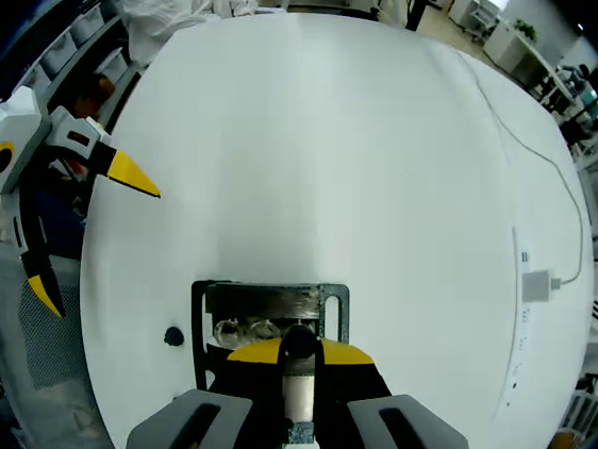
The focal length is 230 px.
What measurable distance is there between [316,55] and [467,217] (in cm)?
29.4

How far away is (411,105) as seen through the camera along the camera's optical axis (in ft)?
0.793

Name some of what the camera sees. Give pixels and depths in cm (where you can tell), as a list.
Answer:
- small white plug [536,284]
- vial [262,332]: 13.0 cm
- dark rubber stopper [298,338]: 11.4 cm

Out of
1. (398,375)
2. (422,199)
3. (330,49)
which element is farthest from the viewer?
(330,49)

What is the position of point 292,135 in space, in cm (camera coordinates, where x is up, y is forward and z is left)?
(9.2, 22.1, 0.7)

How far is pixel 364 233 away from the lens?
0.198 metres

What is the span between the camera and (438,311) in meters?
0.181

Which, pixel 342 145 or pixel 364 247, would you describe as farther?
pixel 342 145

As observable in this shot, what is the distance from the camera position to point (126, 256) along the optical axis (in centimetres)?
18.5

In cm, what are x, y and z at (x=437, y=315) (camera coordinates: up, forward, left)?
(-8.9, 18.0, -13.9)

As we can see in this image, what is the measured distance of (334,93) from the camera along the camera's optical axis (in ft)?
0.787

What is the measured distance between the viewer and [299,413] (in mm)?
133

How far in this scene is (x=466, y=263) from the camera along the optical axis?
7.62 inches

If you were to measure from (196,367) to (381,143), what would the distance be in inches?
11.46

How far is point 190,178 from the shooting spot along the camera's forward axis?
20.7 cm

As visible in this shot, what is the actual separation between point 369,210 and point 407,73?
0.248m

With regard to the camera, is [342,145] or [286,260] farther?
[342,145]

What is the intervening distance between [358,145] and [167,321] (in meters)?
0.259
